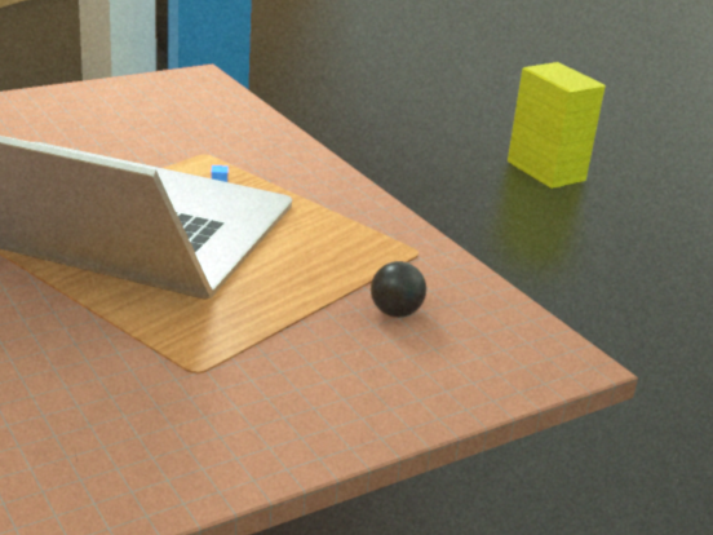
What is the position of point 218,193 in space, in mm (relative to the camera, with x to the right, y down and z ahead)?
(-163, -88, 1292)

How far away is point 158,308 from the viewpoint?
1085 millimetres

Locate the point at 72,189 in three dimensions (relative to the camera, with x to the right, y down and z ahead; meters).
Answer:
(-0.255, -0.070, 0.978)

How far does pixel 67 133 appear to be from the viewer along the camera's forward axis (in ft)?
4.739

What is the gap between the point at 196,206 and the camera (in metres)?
1.259

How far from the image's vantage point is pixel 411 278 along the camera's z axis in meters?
1.082

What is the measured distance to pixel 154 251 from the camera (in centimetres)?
104.4

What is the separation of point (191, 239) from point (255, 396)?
26.9cm

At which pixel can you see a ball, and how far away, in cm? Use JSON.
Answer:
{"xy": [398, 288], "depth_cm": 107.7}

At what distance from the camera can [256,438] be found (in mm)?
926

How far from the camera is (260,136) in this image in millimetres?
1487

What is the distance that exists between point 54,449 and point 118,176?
23.4cm

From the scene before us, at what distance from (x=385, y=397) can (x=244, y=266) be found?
25.9cm

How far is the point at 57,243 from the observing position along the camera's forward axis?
110.3 cm

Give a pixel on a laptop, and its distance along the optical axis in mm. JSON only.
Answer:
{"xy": [57, 199], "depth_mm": 1008}

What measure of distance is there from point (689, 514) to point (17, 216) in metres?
1.376
